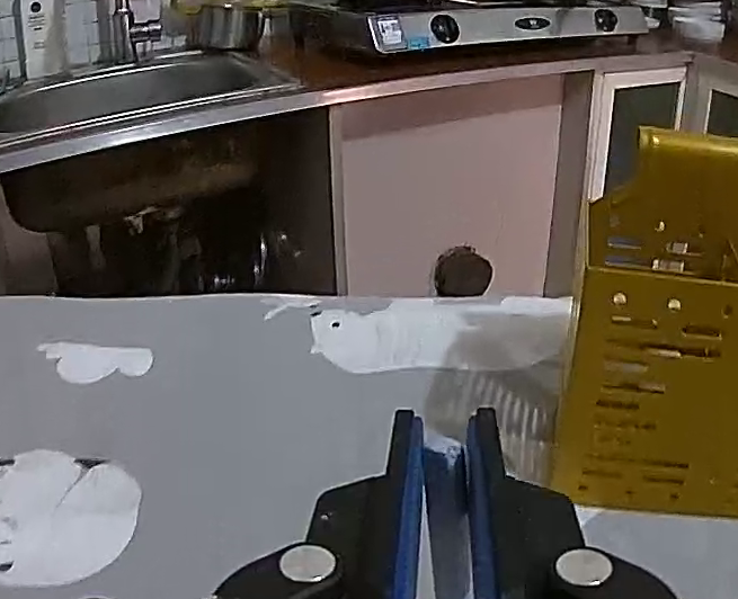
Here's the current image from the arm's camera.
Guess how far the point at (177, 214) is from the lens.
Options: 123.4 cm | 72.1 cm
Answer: 123.4 cm
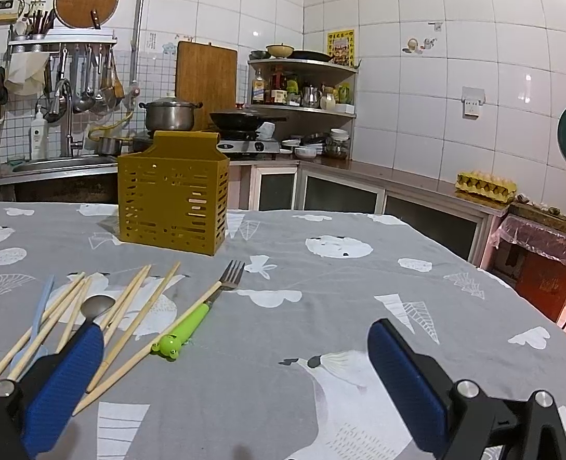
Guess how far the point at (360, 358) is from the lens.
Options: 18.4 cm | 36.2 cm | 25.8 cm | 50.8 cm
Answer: 25.8 cm
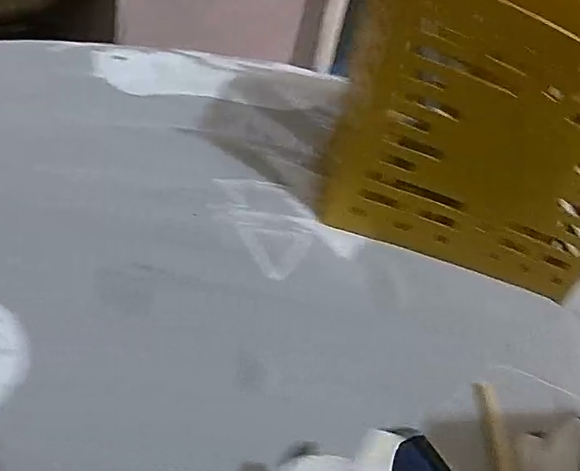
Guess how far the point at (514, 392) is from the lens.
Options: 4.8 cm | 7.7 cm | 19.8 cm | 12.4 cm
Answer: 19.8 cm
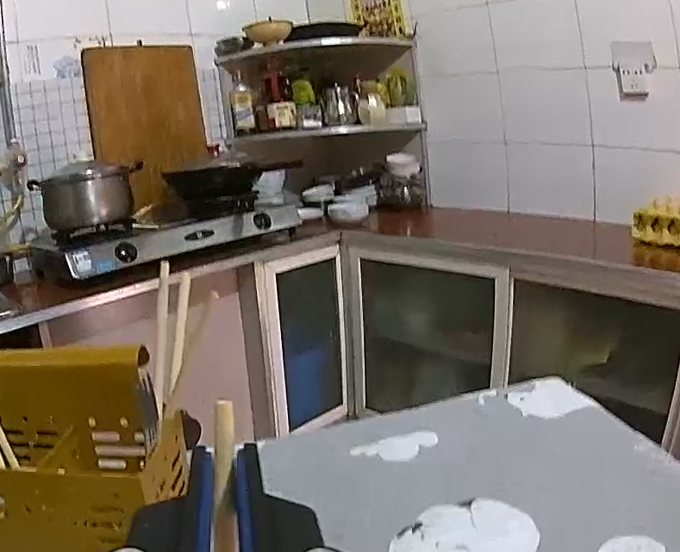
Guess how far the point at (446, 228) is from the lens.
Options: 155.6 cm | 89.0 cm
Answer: 155.6 cm
